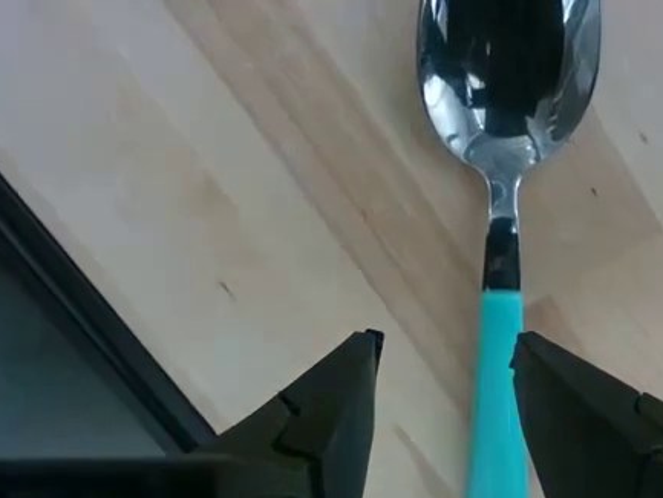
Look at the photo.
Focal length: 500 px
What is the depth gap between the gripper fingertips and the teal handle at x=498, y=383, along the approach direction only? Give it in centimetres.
Roughly 1.4 cm ahead of the tips.
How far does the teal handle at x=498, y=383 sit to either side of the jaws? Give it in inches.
About 0.5 in right, I think.
